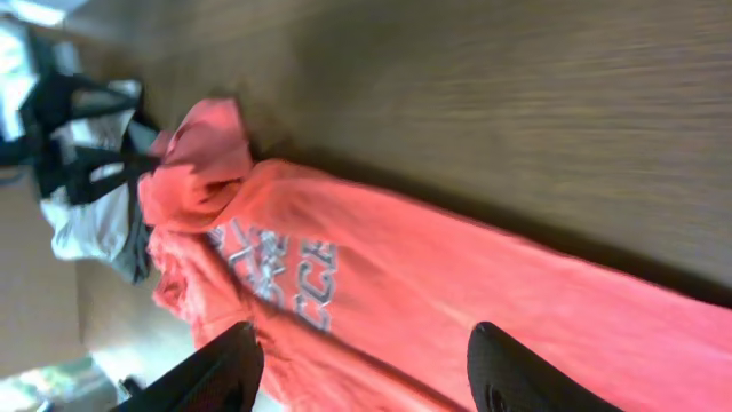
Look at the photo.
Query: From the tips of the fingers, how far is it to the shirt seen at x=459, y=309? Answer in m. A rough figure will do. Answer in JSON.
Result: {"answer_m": 0.17}
